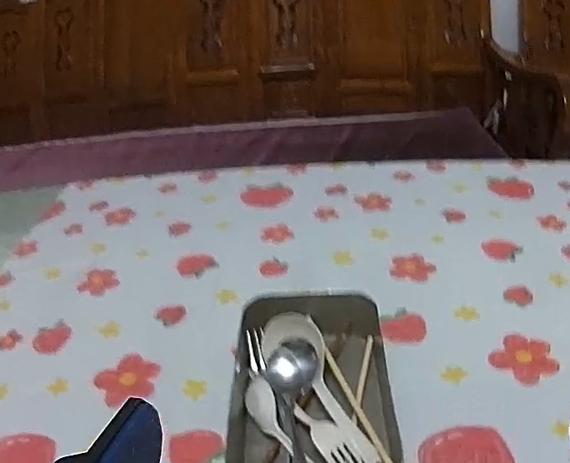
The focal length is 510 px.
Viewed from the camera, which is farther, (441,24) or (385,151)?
(441,24)

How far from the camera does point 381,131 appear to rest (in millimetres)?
1304

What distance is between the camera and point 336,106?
1452 millimetres

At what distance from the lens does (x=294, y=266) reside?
618mm

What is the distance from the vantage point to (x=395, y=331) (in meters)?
0.50

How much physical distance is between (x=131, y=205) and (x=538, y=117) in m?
0.86

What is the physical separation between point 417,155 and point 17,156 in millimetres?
1173

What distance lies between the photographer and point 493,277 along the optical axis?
0.56 meters

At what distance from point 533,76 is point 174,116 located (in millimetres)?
1002

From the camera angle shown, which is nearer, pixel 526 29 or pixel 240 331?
pixel 240 331

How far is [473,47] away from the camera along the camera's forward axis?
1371 millimetres

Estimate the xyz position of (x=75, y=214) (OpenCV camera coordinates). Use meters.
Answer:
(-0.345, -0.030, 0.791)

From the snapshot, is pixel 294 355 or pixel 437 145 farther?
pixel 437 145

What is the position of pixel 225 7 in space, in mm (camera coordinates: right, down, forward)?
(-192, -655, 1400)

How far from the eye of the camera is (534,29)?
1.34 m

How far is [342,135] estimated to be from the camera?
1312mm

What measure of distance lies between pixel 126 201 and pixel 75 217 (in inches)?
3.51

